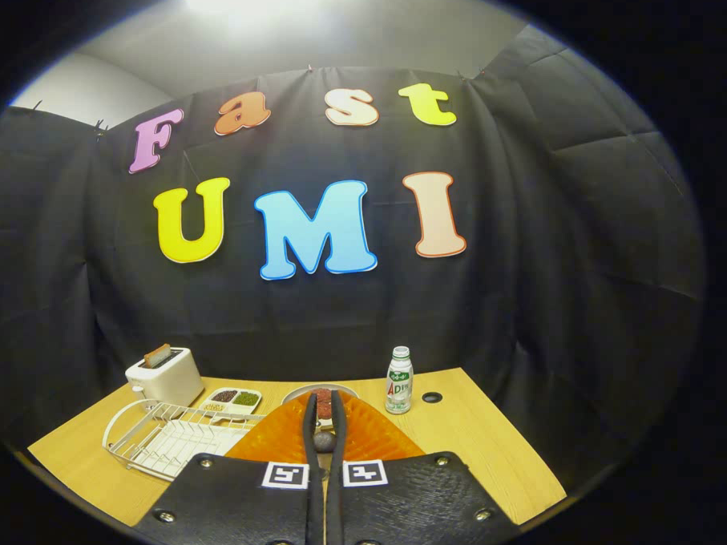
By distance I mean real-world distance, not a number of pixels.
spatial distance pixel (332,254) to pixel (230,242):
12.5 inches
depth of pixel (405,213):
29.6 inches
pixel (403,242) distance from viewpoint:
29.7 inches
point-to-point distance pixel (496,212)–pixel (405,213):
12.5 inches
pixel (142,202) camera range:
26.7 inches
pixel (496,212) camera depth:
30.2 inches
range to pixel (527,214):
28.6 inches
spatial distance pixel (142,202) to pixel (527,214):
52.8 inches
